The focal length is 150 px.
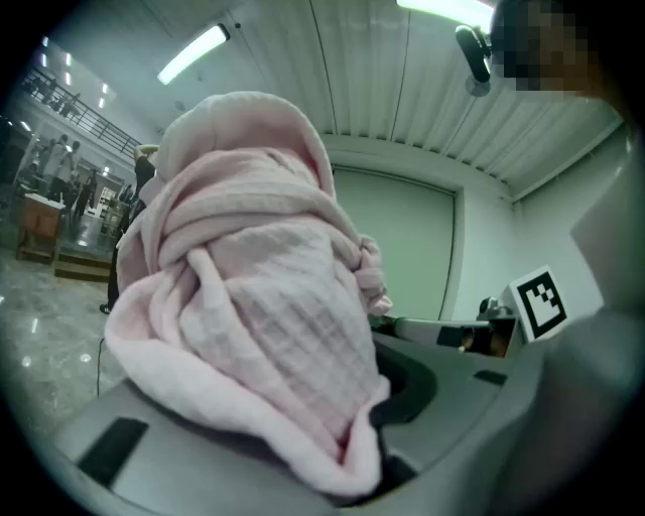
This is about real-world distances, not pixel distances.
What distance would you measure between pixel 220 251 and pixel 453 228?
2.36m

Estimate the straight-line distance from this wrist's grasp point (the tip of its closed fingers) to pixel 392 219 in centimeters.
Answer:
192.8

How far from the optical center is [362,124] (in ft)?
4.86

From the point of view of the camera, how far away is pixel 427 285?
156.5cm

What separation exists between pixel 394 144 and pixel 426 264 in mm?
1582

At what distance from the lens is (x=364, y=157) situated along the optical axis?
1725 millimetres

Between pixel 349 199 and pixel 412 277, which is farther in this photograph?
pixel 349 199

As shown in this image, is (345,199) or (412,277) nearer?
(412,277)

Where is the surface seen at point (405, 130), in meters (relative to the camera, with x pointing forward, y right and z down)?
(1.359, 0.996, -1.531)

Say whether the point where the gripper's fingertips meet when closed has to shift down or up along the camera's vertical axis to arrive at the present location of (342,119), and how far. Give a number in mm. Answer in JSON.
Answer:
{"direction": "up", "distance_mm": 1787}

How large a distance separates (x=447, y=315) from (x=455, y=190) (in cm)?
165.4

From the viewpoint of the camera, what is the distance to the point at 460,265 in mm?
1397

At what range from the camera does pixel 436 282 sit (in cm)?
154.9

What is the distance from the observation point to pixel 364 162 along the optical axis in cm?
180.5

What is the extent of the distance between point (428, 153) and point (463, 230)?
3.528 ft

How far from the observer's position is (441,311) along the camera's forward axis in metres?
1.47

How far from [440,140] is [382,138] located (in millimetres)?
735

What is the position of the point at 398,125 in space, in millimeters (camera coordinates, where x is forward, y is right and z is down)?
(1323, 890, -1555)

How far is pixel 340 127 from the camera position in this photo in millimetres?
1610

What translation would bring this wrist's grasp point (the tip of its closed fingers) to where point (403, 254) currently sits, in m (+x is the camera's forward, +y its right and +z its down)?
(1.557, 0.951, -0.099)

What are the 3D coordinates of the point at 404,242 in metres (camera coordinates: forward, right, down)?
(1.685, 0.986, -0.192)

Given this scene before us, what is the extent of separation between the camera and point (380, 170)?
6.068ft

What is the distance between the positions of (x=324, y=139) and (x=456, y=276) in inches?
94.42
